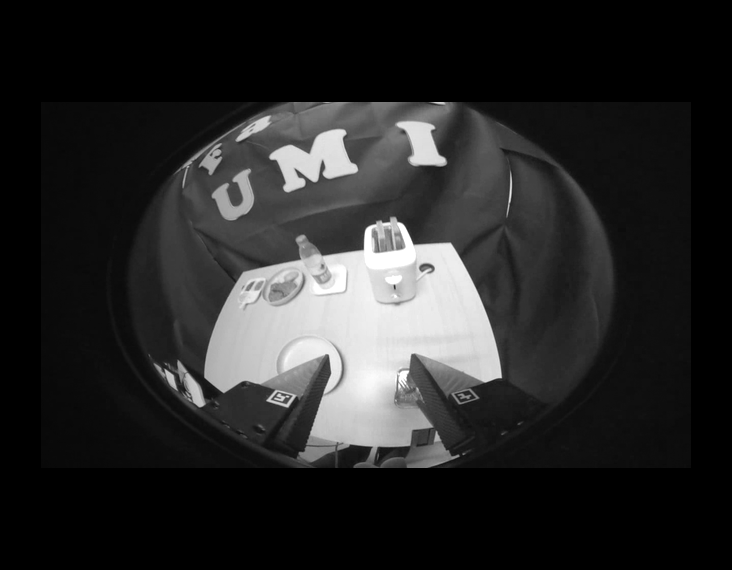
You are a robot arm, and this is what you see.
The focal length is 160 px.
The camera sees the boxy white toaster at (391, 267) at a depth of 35.5 centimeters.
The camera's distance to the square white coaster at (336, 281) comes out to 57.1 centimeters.
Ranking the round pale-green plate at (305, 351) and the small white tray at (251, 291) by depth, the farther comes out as the small white tray.
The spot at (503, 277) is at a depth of 61.5 centimeters.
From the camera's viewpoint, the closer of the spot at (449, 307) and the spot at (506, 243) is the spot at (449, 307).
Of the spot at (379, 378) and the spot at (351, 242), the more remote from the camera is the spot at (351, 242).
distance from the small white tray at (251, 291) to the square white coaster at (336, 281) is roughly 42.5 centimeters
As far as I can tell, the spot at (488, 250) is 65.9 centimeters from the camera.
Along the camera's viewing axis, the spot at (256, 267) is 84.1 centimeters out.
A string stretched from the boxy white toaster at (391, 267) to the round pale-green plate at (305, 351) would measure 34.2 centimeters.
